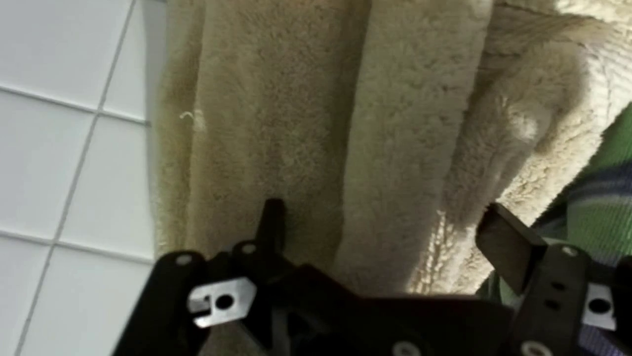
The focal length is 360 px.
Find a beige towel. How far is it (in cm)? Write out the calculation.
Pixel: (277, 109)
Edge pixels: (153, 147), (597, 147)
Size in the image = 597 − 153 = 444 px
Actual size ≈ 18.3 cm
Distance = focal length × actual size ÷ size in the image = 360 × 18.3 ÷ 444 = 14.8 cm
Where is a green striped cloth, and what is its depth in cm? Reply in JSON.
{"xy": [600, 223], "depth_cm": 13.7}
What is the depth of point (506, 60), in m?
0.12
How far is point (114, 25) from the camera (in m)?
0.20
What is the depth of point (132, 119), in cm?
19.9
